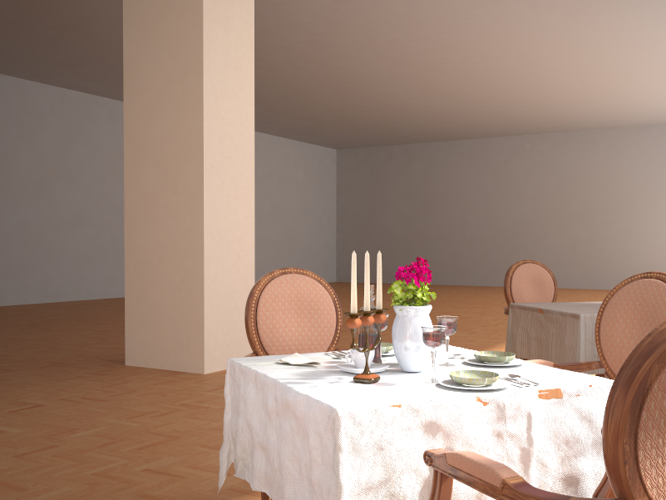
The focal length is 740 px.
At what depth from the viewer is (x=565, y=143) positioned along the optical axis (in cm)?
1879

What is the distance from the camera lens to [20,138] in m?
13.2

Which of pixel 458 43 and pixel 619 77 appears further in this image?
pixel 619 77

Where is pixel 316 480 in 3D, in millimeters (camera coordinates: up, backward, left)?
(-497, -1578, 36)

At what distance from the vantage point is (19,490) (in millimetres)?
3056

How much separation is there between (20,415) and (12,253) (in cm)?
943

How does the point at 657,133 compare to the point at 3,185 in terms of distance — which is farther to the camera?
the point at 657,133

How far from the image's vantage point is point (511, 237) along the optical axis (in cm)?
1952

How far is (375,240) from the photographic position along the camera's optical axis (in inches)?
853

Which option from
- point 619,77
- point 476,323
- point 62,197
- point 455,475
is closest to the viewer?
point 455,475

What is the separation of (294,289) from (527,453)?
4.27 feet

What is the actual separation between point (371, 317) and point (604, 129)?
1808 cm

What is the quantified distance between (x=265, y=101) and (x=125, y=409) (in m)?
11.3

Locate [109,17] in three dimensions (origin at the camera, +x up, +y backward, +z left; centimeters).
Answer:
(302, -973, 291)

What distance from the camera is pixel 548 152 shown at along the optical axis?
19.0 metres

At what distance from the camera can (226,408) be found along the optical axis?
2172 millimetres

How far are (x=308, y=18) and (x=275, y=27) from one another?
61 centimetres

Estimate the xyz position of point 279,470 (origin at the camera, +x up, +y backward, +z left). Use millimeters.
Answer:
(-536, -1782, 129)

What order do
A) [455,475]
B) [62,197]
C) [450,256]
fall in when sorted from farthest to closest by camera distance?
[450,256] > [62,197] > [455,475]

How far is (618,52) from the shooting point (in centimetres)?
1126

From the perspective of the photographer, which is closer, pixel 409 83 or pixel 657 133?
pixel 409 83

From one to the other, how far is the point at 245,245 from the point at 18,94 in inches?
345

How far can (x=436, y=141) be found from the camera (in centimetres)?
2050
